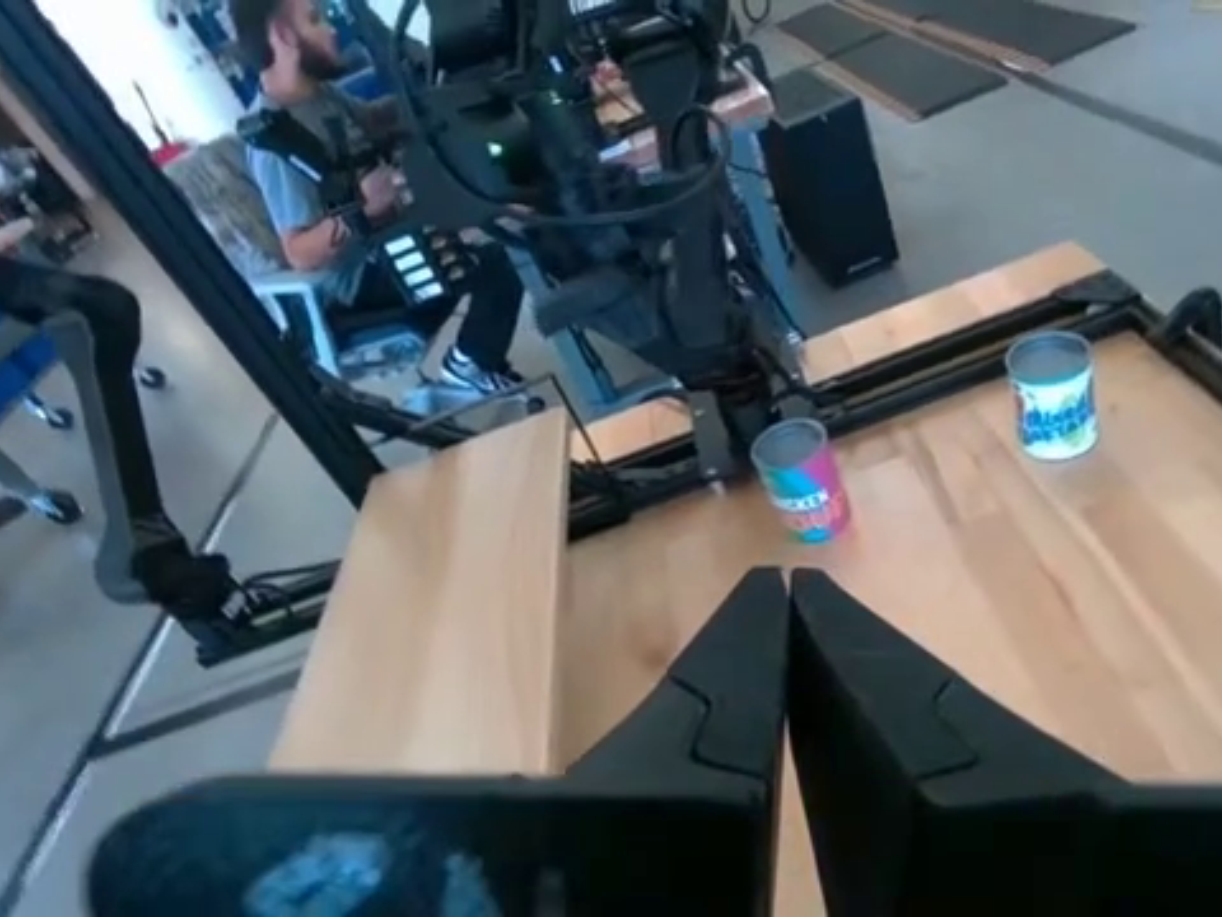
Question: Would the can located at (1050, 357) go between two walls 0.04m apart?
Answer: no

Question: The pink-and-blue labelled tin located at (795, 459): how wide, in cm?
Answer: 6.1cm

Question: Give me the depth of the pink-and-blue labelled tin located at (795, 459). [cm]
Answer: 69.8cm

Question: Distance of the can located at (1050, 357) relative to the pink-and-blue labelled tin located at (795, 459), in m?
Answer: 0.220m

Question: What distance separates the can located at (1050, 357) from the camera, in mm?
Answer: 660mm

